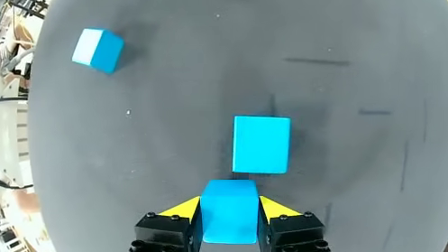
Does the blue cube located at [261, 138] fit in 0.48in of space side to side? Yes or no? -> No
How far is the blue cube located at [261, 138] from me, looking through this camera? (Unit: inches) -> 3.8in
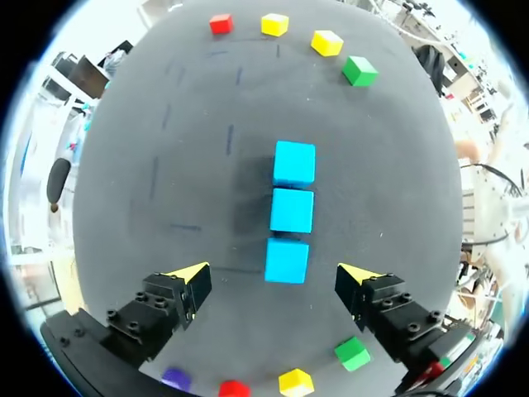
How far is the green cube located at [360, 74] from me, looking through this camera? (Unit: inches) -> 5.6in
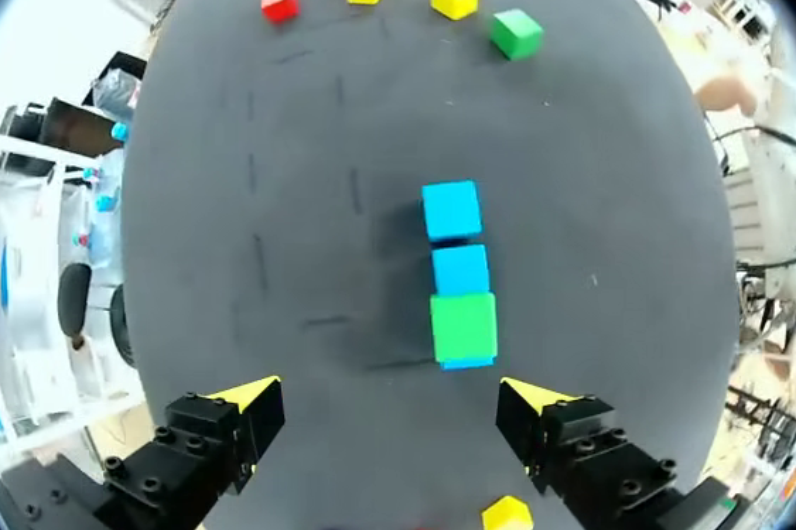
How far is the blue cube located at [451, 202] from me, looking through this camera? (Unit: inches) -> 6.4in
